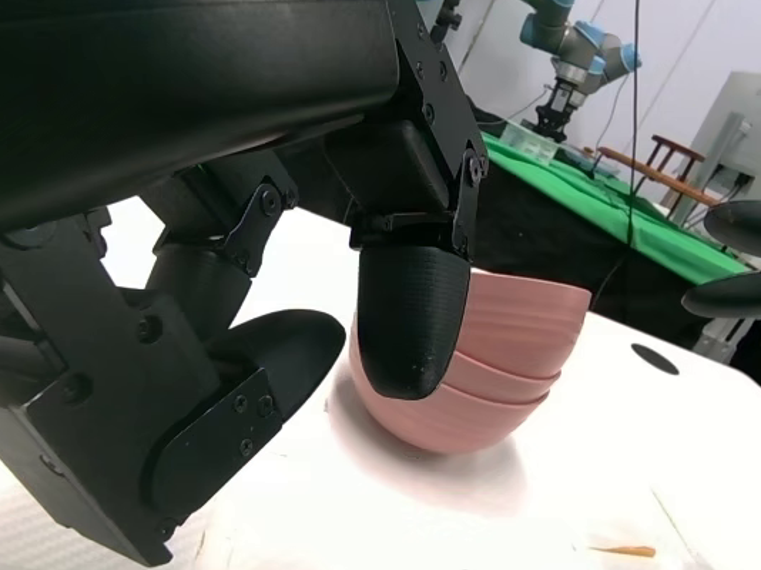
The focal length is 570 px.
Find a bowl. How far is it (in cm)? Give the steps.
Pixel: (520, 322)
Edges: (513, 372), (532, 279)
Size in the image = √((532 − 513)² + (372 − 279)²) = 95 px
Physical size ≈ 4.6 cm
Distance from the camera = focal length × physical size ÷ size in the image = 570 × 4.6 ÷ 95 = 27.6 cm
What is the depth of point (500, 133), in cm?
118.9
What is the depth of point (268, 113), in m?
0.078
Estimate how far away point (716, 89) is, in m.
2.196
